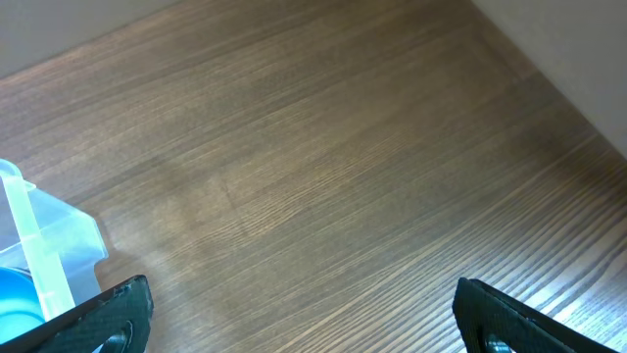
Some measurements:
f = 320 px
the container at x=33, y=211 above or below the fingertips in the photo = above
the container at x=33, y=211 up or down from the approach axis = down
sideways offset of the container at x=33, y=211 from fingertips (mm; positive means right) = -243
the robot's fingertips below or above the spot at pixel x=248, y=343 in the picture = above
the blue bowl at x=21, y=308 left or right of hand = left
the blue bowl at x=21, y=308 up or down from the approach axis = down
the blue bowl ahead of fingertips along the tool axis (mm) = 149
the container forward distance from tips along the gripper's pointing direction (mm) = 164
